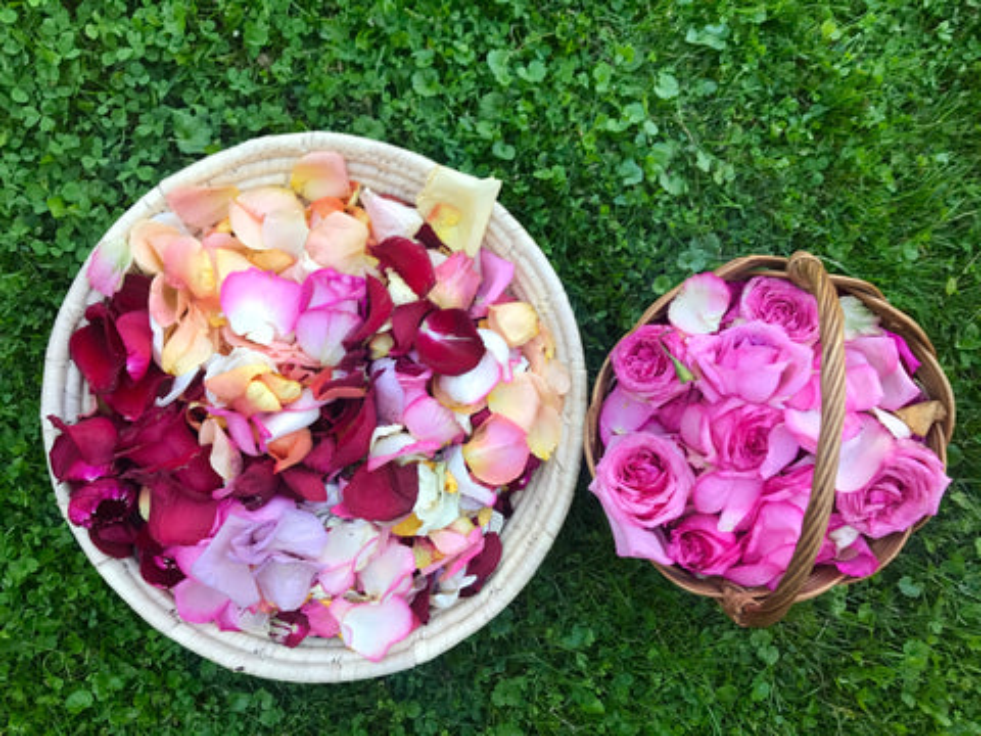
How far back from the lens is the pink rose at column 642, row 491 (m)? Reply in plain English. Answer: The image puts the pink rose at column 642, row 491 at a depth of 0.868 meters.
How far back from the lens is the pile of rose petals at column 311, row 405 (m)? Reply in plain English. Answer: The image puts the pile of rose petals at column 311, row 405 at a depth of 0.823 meters.
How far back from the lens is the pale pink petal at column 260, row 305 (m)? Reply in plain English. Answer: The image puts the pale pink petal at column 260, row 305 at a depth of 0.819 meters.
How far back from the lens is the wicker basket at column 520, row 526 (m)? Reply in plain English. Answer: The image puts the wicker basket at column 520, row 526 at a depth of 0.943 meters.
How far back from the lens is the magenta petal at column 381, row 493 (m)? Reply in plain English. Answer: The image puts the magenta petal at column 381, row 493 at a depth of 0.826 meters.
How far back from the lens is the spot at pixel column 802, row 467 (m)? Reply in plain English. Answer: The image puts the spot at pixel column 802, row 467 at a depth of 0.857 meters.
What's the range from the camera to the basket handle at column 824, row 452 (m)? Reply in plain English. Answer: The camera's distance to the basket handle at column 824, row 452 comes out to 0.771 meters.
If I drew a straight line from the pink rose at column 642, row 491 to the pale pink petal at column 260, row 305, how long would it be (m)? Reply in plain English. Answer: The distance from the pink rose at column 642, row 491 to the pale pink petal at column 260, row 305 is 0.279 meters.
